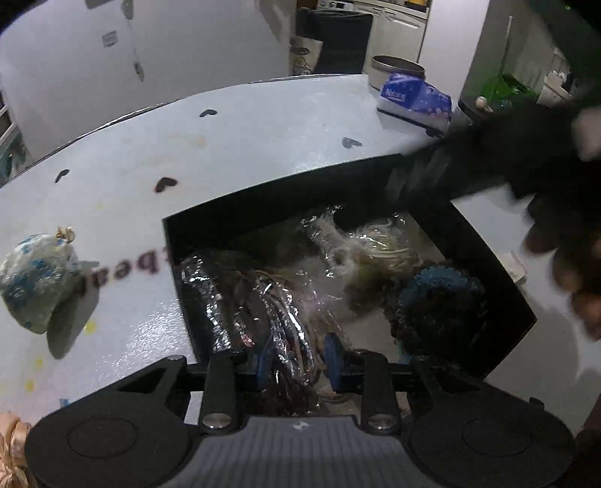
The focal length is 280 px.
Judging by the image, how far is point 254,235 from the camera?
220 mm

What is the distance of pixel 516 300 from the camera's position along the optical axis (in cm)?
15.3

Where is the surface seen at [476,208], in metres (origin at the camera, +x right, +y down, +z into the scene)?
(0.220, -0.081, 0.291)

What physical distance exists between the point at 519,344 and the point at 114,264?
39.9 cm

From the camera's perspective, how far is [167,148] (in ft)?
1.066

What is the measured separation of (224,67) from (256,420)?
3.859 ft

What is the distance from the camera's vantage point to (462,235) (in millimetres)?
189

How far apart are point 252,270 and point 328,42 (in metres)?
1.251

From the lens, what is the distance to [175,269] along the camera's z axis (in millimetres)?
152

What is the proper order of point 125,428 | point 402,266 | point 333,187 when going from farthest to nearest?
point 333,187
point 402,266
point 125,428

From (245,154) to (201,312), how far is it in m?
0.234

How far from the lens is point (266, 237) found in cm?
22.5

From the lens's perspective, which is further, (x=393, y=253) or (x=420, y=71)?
(x=420, y=71)

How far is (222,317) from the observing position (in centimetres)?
15.3

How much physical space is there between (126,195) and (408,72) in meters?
0.509

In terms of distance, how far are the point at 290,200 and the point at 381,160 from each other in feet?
0.283

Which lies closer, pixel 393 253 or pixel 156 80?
pixel 393 253

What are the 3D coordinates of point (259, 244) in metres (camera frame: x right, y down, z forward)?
(-0.032, -0.023, 0.225)

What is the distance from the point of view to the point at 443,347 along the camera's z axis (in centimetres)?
15.1

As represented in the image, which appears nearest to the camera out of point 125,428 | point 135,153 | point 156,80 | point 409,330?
point 125,428

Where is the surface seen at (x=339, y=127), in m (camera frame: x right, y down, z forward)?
(0.057, -0.208, 0.358)

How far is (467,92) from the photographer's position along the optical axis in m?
1.219
